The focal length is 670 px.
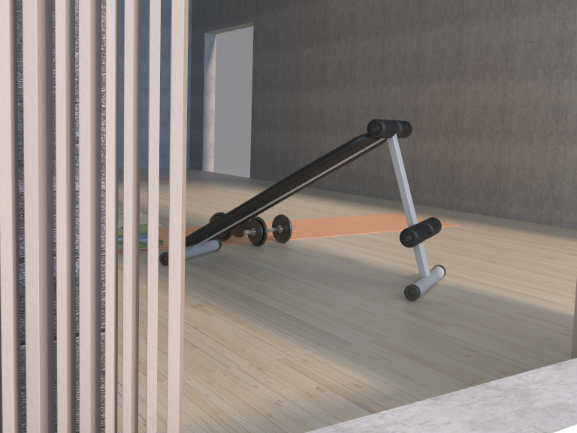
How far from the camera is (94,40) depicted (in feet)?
2.57

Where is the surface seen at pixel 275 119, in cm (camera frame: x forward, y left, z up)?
(832, 17, 121)

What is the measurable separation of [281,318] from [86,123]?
1.79 meters

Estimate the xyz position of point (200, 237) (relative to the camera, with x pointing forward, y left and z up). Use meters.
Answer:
(3.30, 0.43, -0.10)

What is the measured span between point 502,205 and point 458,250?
1.74 metres

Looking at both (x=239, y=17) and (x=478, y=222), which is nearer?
(x=478, y=222)

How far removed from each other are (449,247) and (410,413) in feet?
10.2

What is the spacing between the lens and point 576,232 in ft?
15.9

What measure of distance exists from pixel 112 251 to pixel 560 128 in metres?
4.85

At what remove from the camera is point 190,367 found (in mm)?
1960

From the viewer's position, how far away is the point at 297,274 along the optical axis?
10.5 feet

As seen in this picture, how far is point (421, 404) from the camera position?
111 cm

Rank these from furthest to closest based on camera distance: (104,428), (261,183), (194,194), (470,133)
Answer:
(261,183) > (194,194) > (470,133) > (104,428)

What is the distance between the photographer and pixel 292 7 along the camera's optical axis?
7.88m

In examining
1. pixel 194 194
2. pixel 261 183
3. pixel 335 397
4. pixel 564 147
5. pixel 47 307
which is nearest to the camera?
pixel 47 307

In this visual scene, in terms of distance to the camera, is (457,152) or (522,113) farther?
(457,152)

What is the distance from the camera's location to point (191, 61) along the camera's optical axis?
1022cm

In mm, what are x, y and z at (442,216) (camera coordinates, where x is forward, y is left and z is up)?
(5504, -1268, -2)

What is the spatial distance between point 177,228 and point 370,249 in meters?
3.15

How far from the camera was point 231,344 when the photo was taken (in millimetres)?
2170

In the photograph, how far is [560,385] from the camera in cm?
121

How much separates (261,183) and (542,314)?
5.77m

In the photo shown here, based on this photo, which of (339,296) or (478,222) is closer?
(339,296)
